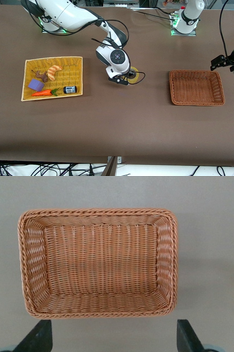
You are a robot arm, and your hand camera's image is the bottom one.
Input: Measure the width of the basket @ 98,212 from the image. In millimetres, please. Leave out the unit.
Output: 230
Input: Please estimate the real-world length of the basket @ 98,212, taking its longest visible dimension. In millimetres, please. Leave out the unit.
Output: 325
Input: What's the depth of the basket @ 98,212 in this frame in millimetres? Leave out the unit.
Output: 442
